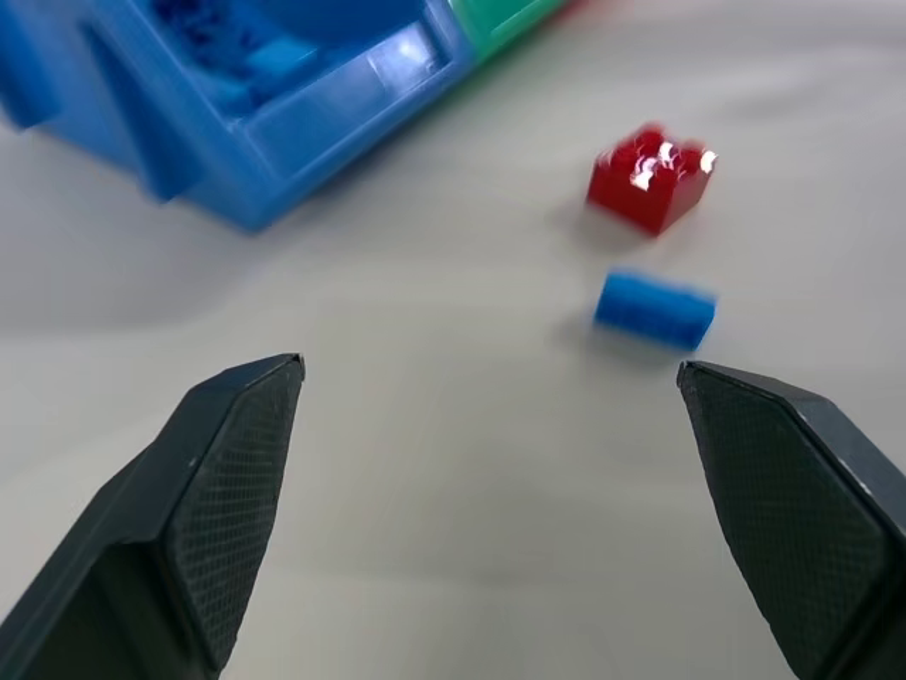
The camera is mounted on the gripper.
Assuming the blue block at (649, 308) stays put, should the red block at (653, 177) be carried down or up in the picture to reach it?
(A) down (B) up
A

Is the red block at (653, 177) too wide for the robot's fingers, which open to 1 inch?
(A) Yes (B) No
A

Which way must the red block at (653, 177) move to be centred horizontally in the photo, right or left?
(A) right (B) left
B

Which way, right or left, should the blue block at (649, 308) be shifted to be centred horizontally in the image?
(A) left (B) right
A

